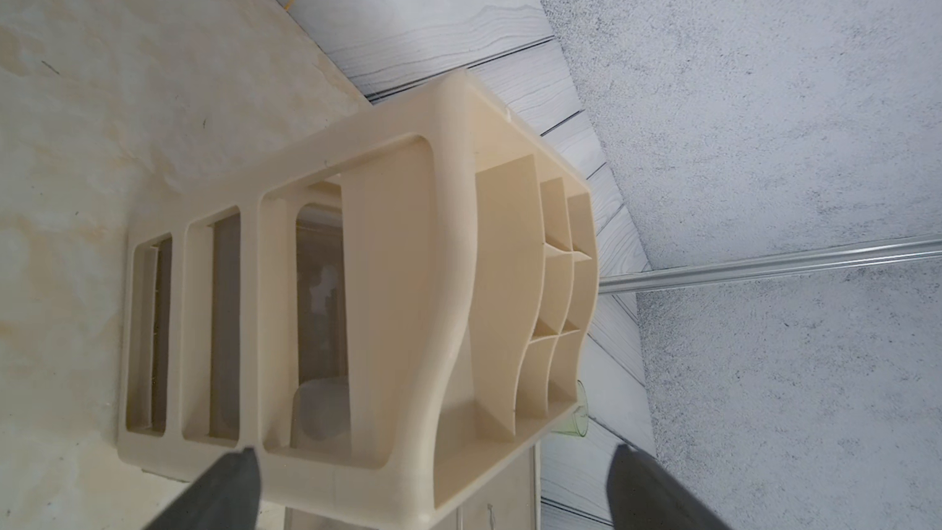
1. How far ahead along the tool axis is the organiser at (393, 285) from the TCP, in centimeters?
It's 8 cm.
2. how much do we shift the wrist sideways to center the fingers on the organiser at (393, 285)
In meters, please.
Roughly 0.01 m to the left.
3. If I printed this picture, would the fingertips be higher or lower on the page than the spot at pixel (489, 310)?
In the picture, the fingertips appear lower than the spot at pixel (489, 310).
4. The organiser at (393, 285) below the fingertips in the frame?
No.
